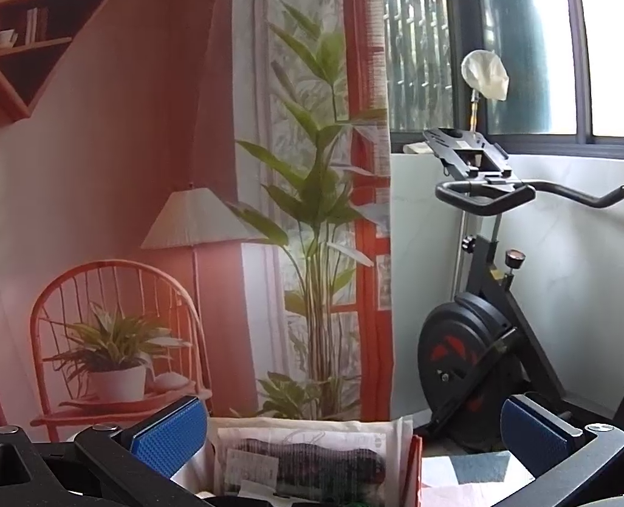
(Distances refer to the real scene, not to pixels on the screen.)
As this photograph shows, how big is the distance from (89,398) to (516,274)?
1.351m

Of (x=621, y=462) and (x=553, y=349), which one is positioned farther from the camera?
(x=553, y=349)

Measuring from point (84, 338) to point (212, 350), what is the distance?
30.8 cm

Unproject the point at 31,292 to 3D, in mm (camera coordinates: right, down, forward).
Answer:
(-623, 71, 864)

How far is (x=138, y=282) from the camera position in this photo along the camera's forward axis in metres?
0.955

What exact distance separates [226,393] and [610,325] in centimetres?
107.0

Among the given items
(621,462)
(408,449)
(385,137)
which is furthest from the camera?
(385,137)

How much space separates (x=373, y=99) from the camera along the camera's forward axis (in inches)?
42.63

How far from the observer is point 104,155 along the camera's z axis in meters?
0.885

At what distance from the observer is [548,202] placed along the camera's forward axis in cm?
127.2

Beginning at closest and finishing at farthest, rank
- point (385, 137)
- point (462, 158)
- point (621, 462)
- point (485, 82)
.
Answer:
point (621, 462) < point (385, 137) < point (462, 158) < point (485, 82)

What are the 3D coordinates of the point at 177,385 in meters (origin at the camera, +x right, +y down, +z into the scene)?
(-0.326, 0.308, 1.024)

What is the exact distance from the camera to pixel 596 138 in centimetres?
122.6

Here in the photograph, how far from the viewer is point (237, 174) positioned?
99.8 cm

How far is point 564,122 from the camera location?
4.393 feet

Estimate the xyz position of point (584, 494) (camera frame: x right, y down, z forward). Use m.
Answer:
(0.045, 0.040, 0.058)

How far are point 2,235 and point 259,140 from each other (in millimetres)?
615

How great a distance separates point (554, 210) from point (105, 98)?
1.264m

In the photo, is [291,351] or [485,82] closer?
[291,351]

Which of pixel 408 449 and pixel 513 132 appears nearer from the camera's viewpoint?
pixel 408 449

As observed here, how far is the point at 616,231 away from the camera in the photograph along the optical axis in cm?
104.8

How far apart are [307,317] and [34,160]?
29.24 inches

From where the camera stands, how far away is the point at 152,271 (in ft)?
3.162
